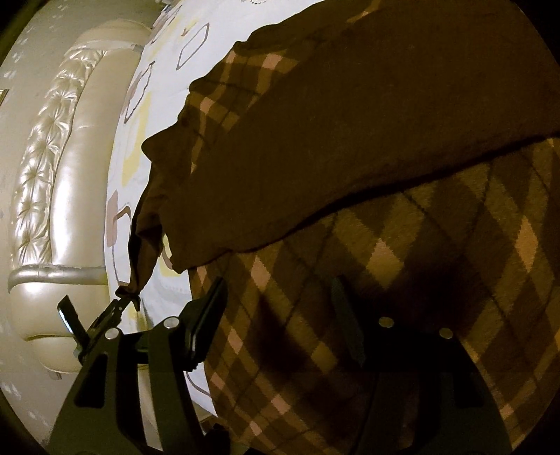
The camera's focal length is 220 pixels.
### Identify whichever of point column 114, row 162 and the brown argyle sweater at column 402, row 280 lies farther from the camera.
Farther: point column 114, row 162

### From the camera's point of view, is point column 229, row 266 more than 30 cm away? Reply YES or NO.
NO.

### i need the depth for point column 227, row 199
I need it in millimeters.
About 172 mm.

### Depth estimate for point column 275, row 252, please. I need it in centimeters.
It's roughly 14.3 cm from the lens.

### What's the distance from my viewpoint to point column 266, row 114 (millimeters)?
Maybe 148 mm.

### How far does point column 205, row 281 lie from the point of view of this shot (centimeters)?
The depth is 19.4 cm.

